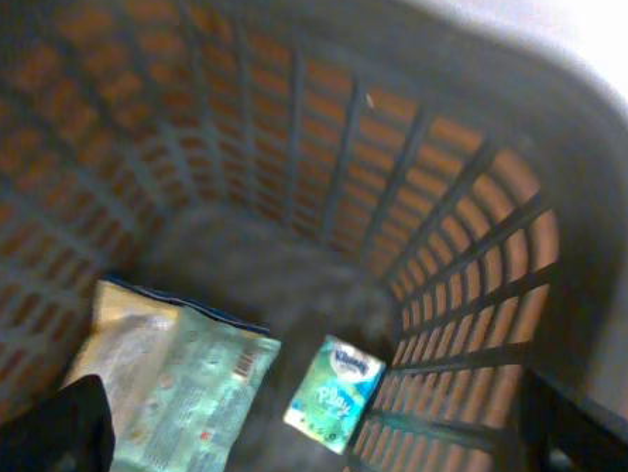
Q1. Please give distance of point (62, 68) from point (593, 259). In centimeters, please.
A1. 25.3 centimeters

Q2. From where the camera is, is point (439, 24) the more distant one compared to point (305, 95)?
A2. No

Q3. Can you tell how far point (44, 361) is from the camera, in centimeters?
A3. 33.6 centimeters

Q4. Is point (517, 36) more in the foreground than point (62, 68)?
A4. No

Q5. what depth is point (593, 259) at
In centimeters, please.
A5. 16.8 centimeters

Q6. does point (582, 386) exceed 9 centimeters in distance from the camera
A6. Yes

Q7. Could you work out the distance between point (305, 95) and point (44, 361), in centimeters?
A7. 27.2 centimeters

